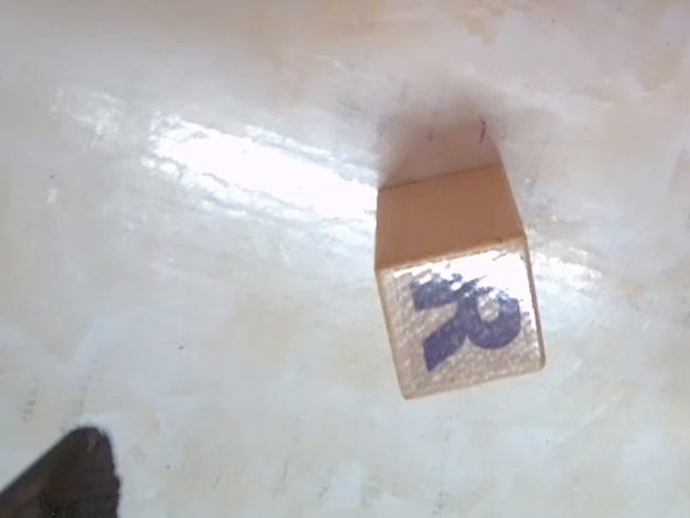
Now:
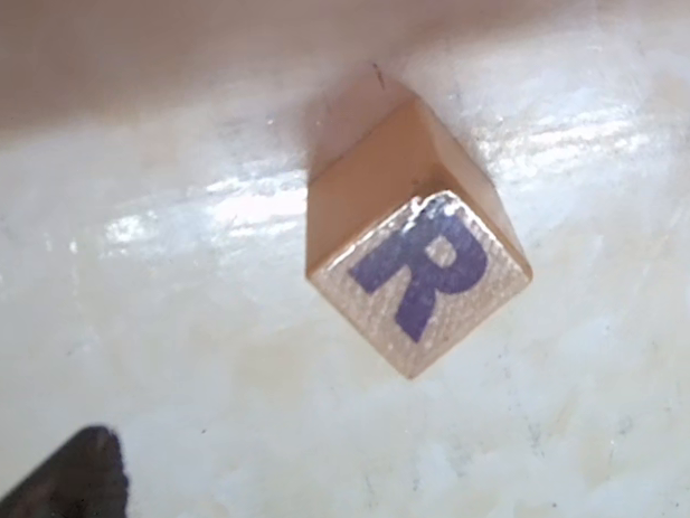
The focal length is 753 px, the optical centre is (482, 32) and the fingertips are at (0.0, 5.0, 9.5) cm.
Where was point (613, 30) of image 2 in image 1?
[676, 197]
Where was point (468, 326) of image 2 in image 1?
[474, 379]
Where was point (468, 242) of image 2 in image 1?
[512, 310]
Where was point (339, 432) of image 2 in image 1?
[286, 411]
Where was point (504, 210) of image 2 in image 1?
[527, 297]
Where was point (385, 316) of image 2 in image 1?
[417, 335]
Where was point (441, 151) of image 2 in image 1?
[520, 224]
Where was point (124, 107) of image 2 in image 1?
[277, 47]
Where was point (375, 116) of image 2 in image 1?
[463, 163]
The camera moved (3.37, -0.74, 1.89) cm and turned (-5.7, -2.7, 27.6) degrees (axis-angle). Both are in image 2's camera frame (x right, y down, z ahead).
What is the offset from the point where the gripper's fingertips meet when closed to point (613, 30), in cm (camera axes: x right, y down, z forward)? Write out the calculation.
Same point in image 1: (676, 197)
Lens distortion: small
Without the rotation = (676, 197) rotated by (5.7, 2.7, -27.6) degrees = (748, 8)
Parallax in x = 748 - 613 = 135 px
Pixels from centre = 748 - 482 = 266 px
Depth = (focal length * move right - pixels from centre * move ahead) / parallax = (753 * 3.37 - 266 * 1.89) / 135 = (2537.61 - 502.74) / 135 = 2034.87 / 135 = 15.1 cm
Right of the camera = (x - centre x) * depth / focal length = (613 - 482) * 15.1 / 753 = 2.6 cm
Down from the camera = (y - centre y) * depth / focal length = (30 - 32) * 15.1 / 753 = 0.0 cm
Offset = (right, down, depth) - fingertips = (2.6, 0.0, 15.1) - (0.0, 5.0, 9.5) = (2.6, -5.0, 5.6) cm
Between the fingers? no
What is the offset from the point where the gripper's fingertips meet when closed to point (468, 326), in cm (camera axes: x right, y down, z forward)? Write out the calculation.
Same point in image 1: (474, 379)
Lens distortion: small
Without the rotation = (474, 379) rotated by (5.7, 2.7, -27.6) degrees = (647, 254)
Parallax in x = 647 - 468 = 179 px
Pixels from centre = 647 - 482 = 165 px
Depth = (focal length * move right - pixels from centre * move ahead) / parallax = (753 * 3.37 - 165 * 1.89) / 179 = (2537.61 - 311.85) / 179 = 2225.76 / 179 = 12.4 cm
Right of the camera ~ -0.2 cm
Down from the camera ~ 4.6 cm
Offset = (right, down, depth) - fingertips = (-0.2, 4.6, 12.4) - (0.0, 5.0, 9.5) = (-0.2, -0.4, 2.9) cm
Between the fingers? no
